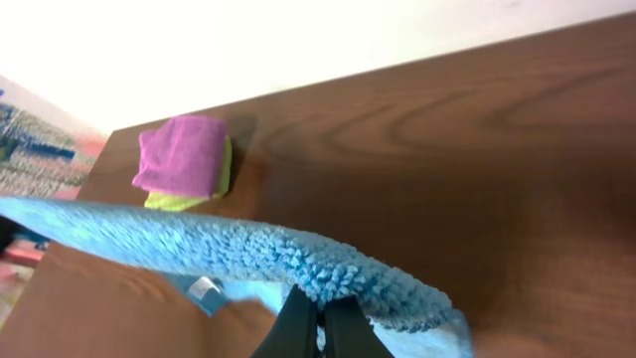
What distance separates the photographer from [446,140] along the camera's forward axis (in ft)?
1.11

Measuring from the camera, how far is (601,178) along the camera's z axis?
0.25 m

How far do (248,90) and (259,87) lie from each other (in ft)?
0.10

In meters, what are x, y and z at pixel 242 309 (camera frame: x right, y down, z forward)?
(-0.084, 0.154, 0.374)

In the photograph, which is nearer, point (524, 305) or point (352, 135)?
point (524, 305)

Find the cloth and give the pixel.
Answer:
(289,253)

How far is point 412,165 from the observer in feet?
1.13

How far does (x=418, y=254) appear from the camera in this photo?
298 millimetres

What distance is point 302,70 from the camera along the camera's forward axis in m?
0.50

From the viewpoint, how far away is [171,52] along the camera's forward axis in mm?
557

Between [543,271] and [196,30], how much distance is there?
0.53 metres

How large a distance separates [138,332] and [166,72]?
45.3 cm

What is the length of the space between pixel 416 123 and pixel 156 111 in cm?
63.9

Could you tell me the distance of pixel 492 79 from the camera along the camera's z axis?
1.126 feet

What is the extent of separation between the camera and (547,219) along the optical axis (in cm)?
25.8

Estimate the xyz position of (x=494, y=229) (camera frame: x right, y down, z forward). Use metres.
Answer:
(0.154, 0.044, 0.275)

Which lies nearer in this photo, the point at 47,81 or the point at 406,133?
the point at 406,133

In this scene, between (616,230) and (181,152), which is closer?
(616,230)
